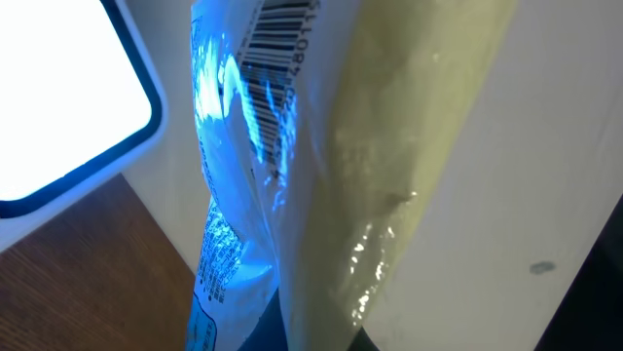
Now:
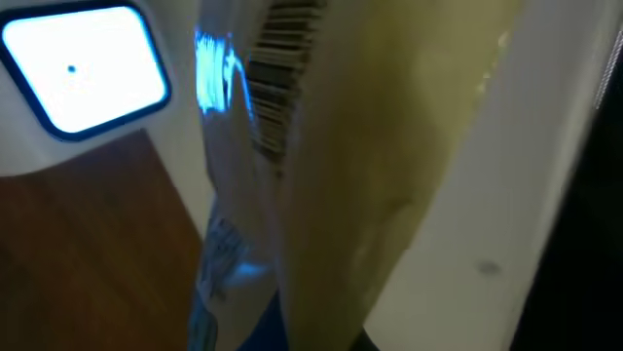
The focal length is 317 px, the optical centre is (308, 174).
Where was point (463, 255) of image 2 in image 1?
[513, 260]
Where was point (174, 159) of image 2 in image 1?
[152, 191]
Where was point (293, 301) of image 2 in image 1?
on the gripper
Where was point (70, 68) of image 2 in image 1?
out of view
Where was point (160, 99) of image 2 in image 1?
[148, 123]
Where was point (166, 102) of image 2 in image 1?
[157, 126]
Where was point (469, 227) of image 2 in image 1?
[525, 231]
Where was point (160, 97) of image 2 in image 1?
[148, 120]
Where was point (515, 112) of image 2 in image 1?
[605, 100]
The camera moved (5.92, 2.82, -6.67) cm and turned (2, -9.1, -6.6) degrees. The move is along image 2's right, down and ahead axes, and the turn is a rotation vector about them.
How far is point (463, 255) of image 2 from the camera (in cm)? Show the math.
Same point in image 1: (513, 260)
Lens distortion: small
With the camera's turn undone = (513, 260) rotated by (-2, 9.1, 6.6) degrees = (582, 313)
Disparity in x = 582 − 463 = 119 px
Pixels from centre = 582 − 308 = 274 px
Depth = (focal length × move right − pixels from centre × move ahead) ÷ disparity = (317 × 5.92 − 274 × (-6.67)) ÷ 119 = (1876.64 − (-1827.58)) ÷ 119 = 3704.22 ÷ 119 = 31.1 cm
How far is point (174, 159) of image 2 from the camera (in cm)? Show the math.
Same point in image 1: (152, 191)
Lens distortion: small
With the camera's turn undone = (152, 191) rotated by (-2, 9.1, 6.6) degrees = (209, 187)
Disparity in x = 209 − 174 = 35 px
Pixels from centre = 209 − 308 = -99 px
Depth = (focal length × move right − pixels from centre × move ahead) ÷ disparity = (317 × 5.92 − (-99) × (-6.67)) ÷ 35 = (1876.64 − 660.33) ÷ 35 = 1216.31 ÷ 35 = 34.8 cm
